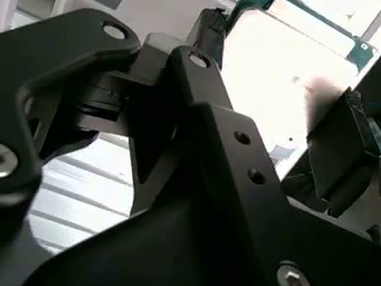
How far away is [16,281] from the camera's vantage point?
6.6 centimetres

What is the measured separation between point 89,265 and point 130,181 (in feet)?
1.153

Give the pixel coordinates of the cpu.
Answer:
(284,74)

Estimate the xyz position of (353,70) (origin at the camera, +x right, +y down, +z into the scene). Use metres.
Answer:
(0.053, -0.024, 0.141)

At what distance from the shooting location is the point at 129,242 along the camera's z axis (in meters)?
0.071

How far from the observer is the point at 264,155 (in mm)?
90

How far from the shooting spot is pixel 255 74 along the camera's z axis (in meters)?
0.144

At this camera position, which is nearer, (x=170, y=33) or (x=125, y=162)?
(x=170, y=33)

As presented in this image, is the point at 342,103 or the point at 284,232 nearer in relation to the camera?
the point at 284,232

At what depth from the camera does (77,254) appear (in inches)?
2.62

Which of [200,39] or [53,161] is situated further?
[53,161]

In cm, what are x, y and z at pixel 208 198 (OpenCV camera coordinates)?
(0.3, 1.0, 8.2)

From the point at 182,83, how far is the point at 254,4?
0.046 meters

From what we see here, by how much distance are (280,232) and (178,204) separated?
0.80 inches

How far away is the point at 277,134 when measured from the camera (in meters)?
0.157

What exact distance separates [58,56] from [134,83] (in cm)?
2.0

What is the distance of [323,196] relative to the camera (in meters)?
0.141

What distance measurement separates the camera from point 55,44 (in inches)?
3.84
